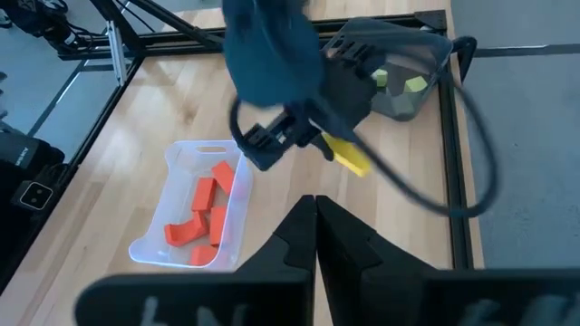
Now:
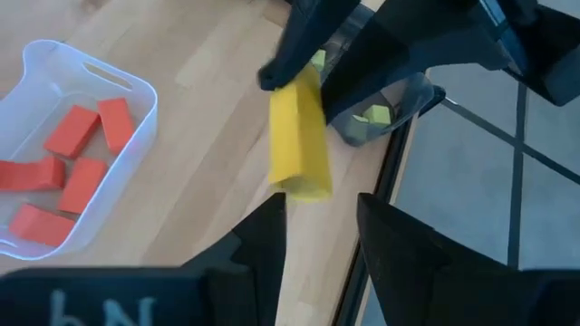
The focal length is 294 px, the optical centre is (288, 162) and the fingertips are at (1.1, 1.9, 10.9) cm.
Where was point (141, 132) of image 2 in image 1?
[241, 177]
